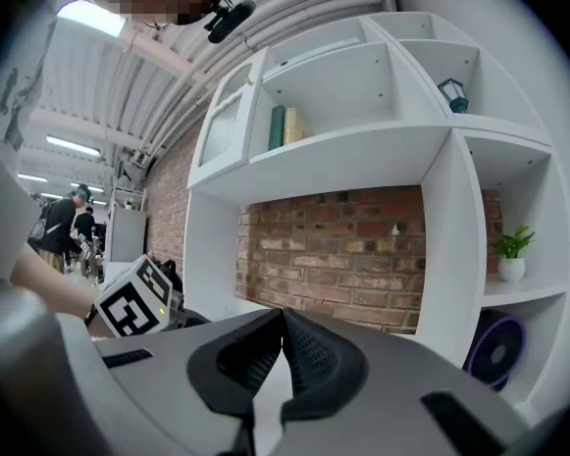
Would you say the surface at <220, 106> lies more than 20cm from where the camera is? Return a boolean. True
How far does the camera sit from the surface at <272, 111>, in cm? ~43.5cm.
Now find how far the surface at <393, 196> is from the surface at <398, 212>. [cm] ~5.8cm.
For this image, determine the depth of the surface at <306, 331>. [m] ~0.075m.
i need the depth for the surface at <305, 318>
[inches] ~3.5in.
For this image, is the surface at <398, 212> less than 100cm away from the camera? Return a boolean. True
